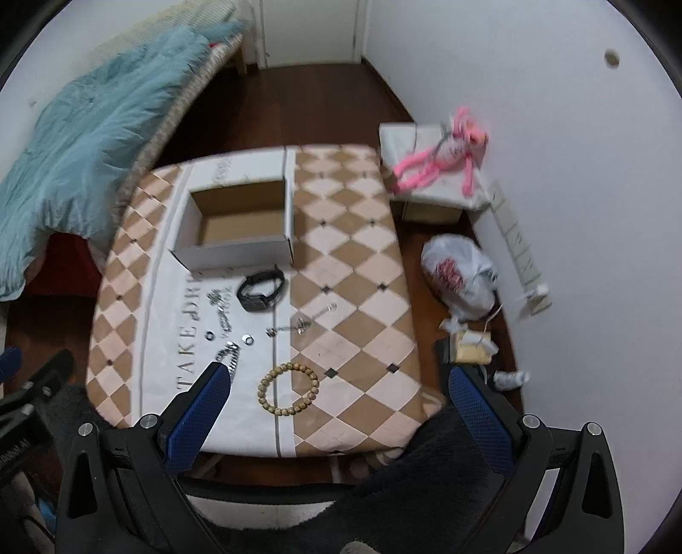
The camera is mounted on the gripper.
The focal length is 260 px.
If the pink plush toy and the black smartwatch swapped places, which way would the black smartwatch have to move across the image, right or left? Format: JSON
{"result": "right"}
If the photo is trimmed a little at a time from the bottom, which of the pink plush toy or the black smartwatch gets cut off first? Format: JSON
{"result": "the black smartwatch"}
If this photo were rotated a quarter turn clockwise, would the pink plush toy end up below or above the black smartwatch? Format: JSON
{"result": "below"}
